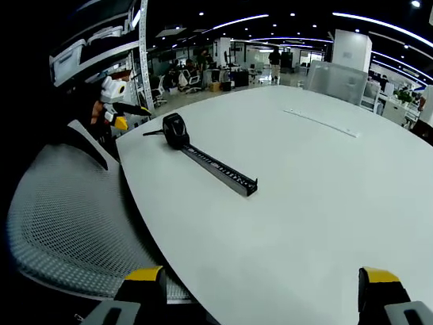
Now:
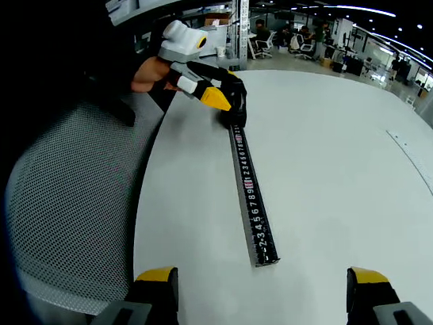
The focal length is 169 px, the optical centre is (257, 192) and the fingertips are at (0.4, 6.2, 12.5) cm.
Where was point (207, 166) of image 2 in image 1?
[180, 176]
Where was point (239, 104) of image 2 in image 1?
[182, 128]
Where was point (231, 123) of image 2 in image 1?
[179, 144]
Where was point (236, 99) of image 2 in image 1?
[180, 125]
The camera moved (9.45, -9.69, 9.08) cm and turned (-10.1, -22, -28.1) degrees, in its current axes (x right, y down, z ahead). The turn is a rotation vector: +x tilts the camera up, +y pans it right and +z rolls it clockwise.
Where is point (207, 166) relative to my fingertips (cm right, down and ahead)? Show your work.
Match in image 1: (180, 176)
Lens distortion: small
Without the rotation = (180, 176) rotated by (10.1, 22, 28.1) degrees = (268, 130)
Parallax in x = 268 - 207 = 61 px
Pixels from centre = 268 - 257 = 11 px
Depth = (focal length * move right - pixels from centre * move ahead) / parallax = (169 * 9.45 - 11 * 9.08) / 61 = (1597.05 - 99.88) / 61 = 1497.17 / 61 = 24.5 cm
Right of the camera: about -7.7 cm
Down from the camera: about -4.0 cm
Offset = (right, down, depth) - fingertips = (-7.7, -4.0, 24.5) - (0.4, 6.2, 12.5) = (-8.1, -10.2, 12.0) cm
Between the fingers? no
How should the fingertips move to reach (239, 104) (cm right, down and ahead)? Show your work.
Match in image 1: (182, 128)
Lens distortion: too large to triangulate
Depth: about 26.6 cm
Right of the camera: about -3.2 cm
Down from the camera: about -15.4 cm
Offset = (right, down, depth) - fingertips = (-3.2, -15.4, 26.6) - (0.4, 6.2, 12.5) = (-3.6, -21.6, 14.1) cm
Between the fingers? no
